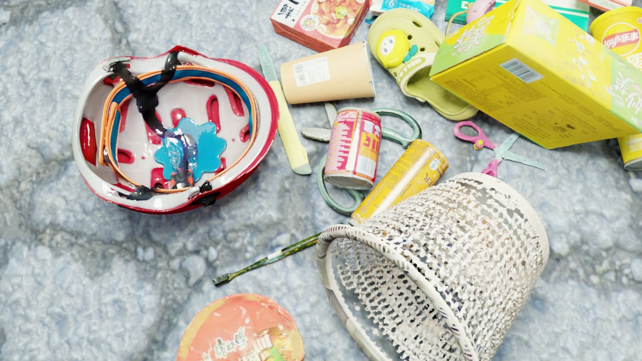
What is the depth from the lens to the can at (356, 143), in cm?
68.0
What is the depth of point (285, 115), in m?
0.736
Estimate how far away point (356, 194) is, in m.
0.712
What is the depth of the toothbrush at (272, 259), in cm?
68.6
